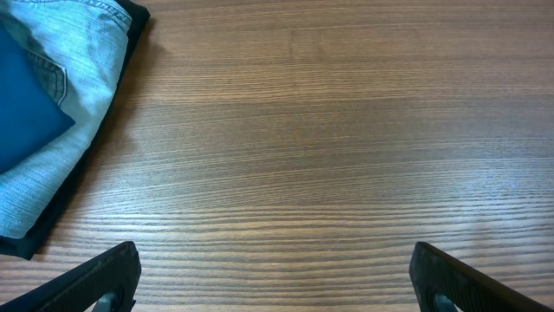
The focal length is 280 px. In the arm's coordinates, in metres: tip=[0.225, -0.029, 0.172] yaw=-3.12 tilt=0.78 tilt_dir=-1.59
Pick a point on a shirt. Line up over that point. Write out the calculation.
Shirt: at (25, 121)
Where the gripper would land: (268, 252)
Error right in the image: about -0.197 m
Error up in the image: about 0.096 m
Image right, in the arm's axes = (cos(yaw), sin(yaw)) = (cos(-3.12), sin(-3.12)) = (-1.000, -0.022)
Image up, in the arm's axes = (-sin(yaw), cos(yaw)) = (0.022, -1.000)
Move = error right * image right + error up * image up = -0.197 * (-1.000, -0.022) + 0.096 * (0.022, -1.000) = (0.199, -0.092) m
New position = tip + move = (0.225, -0.029) + (0.199, -0.092) = (0.424, -0.121) m
Length of the move = sqrt(0.199^2 + (-0.092)^2) = 0.219 m
Already lined up (within 0.02 m)? 0.219 >= 0.02, so no
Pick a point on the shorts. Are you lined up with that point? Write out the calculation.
Shorts: at (78, 95)
Where the gripper would land: (268, 252)
Error right in the image: about -0.184 m
Error up in the image: about 0.138 m
Image right, in the arm's axes = (cos(yaw), sin(yaw)) = (cos(-3.12), sin(-3.12)) = (-1.000, -0.022)
Image up, in the arm's axes = (-sin(yaw), cos(yaw)) = (0.022, -1.000)
Move = error right * image right + error up * image up = -0.184 * (-1.000, -0.022) + 0.138 * (0.022, -1.000) = (0.187, -0.134) m
New position = tip + move = (0.225, -0.029) + (0.187, -0.134) = (0.412, -0.163) m
Length of the move = sqrt(0.187^2 + (-0.134)^2) = 0.230 m
Lined up (within 0.02 m)? 0.230 >= 0.02, so no
